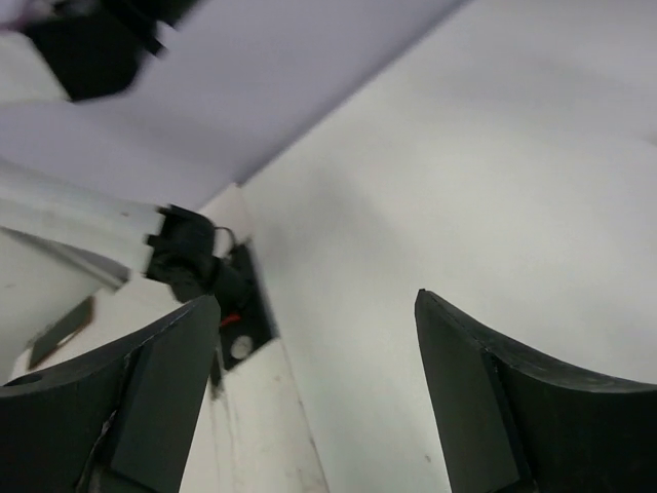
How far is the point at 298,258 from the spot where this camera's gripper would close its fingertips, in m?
0.380

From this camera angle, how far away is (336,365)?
400 millimetres

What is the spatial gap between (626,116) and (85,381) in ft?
1.545

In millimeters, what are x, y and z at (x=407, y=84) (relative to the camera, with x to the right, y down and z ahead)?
(118, -254, 624)

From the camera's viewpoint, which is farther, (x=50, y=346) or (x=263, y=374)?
(x=50, y=346)

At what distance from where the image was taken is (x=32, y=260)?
73.4 centimetres

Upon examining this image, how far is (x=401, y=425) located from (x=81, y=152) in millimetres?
634

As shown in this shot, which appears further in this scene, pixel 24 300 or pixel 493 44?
pixel 24 300

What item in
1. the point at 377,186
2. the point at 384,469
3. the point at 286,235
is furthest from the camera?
the point at 286,235

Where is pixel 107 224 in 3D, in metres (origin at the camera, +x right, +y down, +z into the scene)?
(-0.228, -0.026, 0.412)

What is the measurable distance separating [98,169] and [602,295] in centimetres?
71.7

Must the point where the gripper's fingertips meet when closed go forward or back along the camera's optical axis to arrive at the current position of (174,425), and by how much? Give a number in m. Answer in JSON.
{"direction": "back", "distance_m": 0.043}

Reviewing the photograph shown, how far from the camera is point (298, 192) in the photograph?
2.024 feet

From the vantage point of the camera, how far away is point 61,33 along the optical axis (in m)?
0.262

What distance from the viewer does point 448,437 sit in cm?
11.0

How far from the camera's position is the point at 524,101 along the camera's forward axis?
46.7 cm

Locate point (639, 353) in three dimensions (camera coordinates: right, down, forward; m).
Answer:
(0.207, 0.070, 0.269)

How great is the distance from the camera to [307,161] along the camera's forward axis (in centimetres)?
65.6

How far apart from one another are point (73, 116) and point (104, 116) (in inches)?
1.68

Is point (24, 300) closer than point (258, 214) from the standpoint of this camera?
No

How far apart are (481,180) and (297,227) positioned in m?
0.252

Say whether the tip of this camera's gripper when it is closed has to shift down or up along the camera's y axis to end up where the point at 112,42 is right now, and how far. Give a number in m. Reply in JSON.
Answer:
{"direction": "up", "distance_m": 0.156}

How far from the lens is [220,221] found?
704mm

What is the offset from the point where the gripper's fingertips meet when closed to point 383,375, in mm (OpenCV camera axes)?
(53, 94, 216)

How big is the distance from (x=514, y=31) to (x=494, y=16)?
6.8 centimetres

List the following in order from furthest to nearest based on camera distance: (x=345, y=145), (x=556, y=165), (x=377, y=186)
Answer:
1. (x=345, y=145)
2. (x=377, y=186)
3. (x=556, y=165)

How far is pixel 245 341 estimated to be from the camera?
1.582 ft
